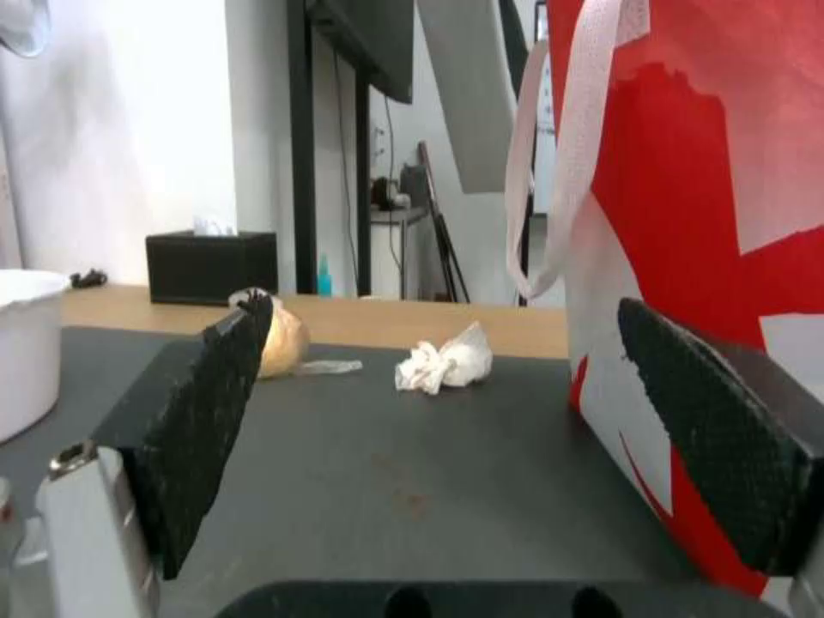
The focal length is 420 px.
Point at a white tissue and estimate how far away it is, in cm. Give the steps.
Location: (462, 361)
Edges: (394, 381), (489, 347)
Apparent size = sqrt((489 - 394)^2 + (381 - 347)^2) = 101 px
Physical size ≈ 11.6 cm
Depth = focal length * physical size / apparent size = 420 * 11.6 / 101 = 48.2 cm
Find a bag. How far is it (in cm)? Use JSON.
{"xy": [687, 202], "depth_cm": 18.6}
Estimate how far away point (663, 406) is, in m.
0.104
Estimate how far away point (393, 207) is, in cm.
209.4
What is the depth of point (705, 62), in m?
0.171
